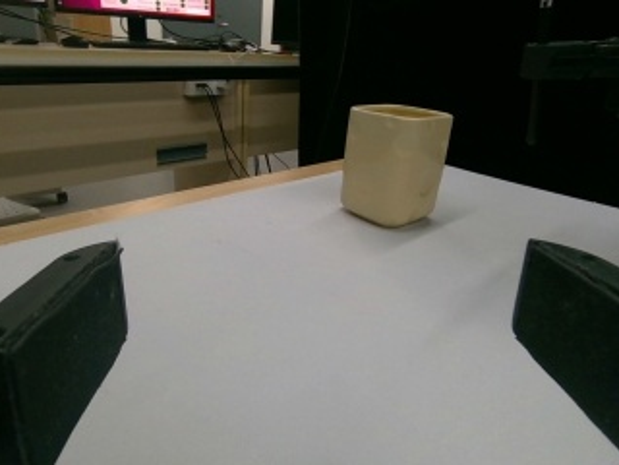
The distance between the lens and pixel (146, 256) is 13.3 in.
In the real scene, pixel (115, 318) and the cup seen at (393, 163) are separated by 13.7 in, point to point.
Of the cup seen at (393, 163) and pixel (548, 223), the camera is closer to the cup seen at (393, 163).
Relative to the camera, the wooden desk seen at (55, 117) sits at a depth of 47.5 in.
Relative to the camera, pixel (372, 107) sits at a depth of 17.7 in.
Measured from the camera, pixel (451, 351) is 10.4 in away.
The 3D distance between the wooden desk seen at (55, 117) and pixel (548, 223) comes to 51.5 in.
